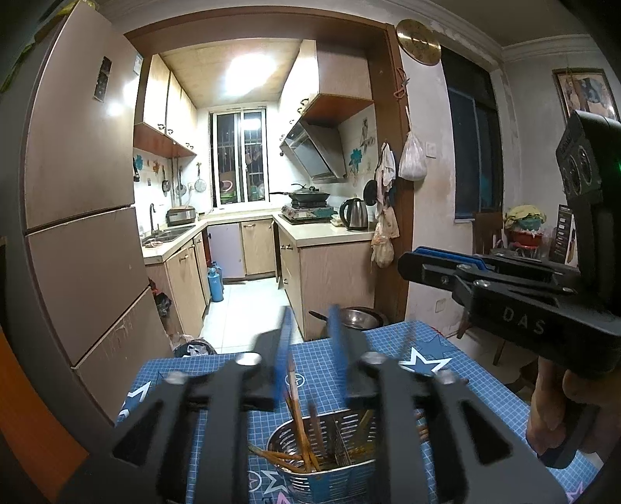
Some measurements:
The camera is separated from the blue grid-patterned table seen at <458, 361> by 0.43 meters.
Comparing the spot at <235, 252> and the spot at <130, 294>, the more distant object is the spot at <235, 252>.
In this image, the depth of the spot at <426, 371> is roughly 0.42 meters.
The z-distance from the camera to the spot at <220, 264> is 2.69 meters.
